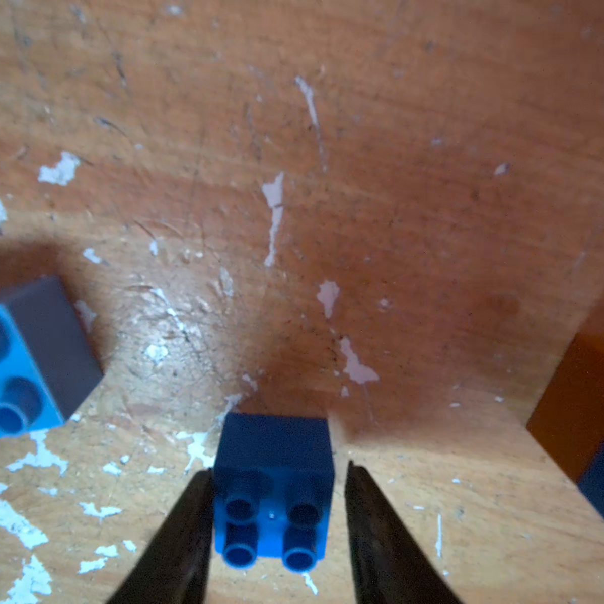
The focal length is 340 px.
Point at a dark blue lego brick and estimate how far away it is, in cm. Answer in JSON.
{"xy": [275, 462], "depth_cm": 8.6}
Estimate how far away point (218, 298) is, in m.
0.09
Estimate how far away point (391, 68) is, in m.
0.07
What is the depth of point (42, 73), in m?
0.08
